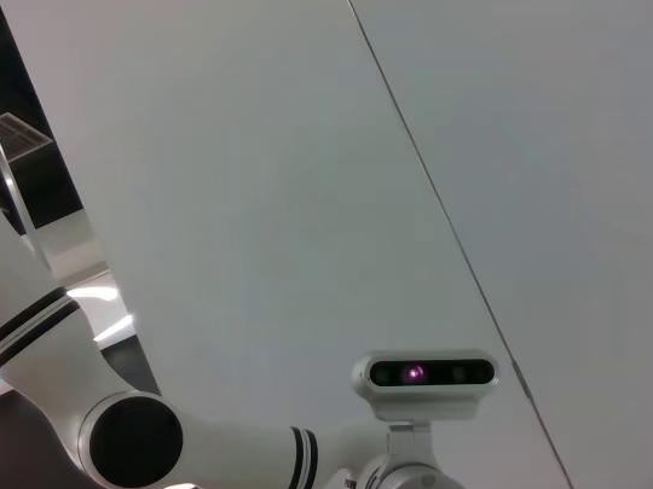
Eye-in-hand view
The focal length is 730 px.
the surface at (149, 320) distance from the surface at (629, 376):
593 mm
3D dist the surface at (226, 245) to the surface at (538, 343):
406 mm
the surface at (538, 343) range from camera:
888 mm
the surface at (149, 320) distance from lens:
927 mm
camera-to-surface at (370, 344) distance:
905 mm
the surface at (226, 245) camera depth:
929 mm
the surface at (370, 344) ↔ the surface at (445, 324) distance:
96 mm
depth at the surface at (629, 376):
877 mm
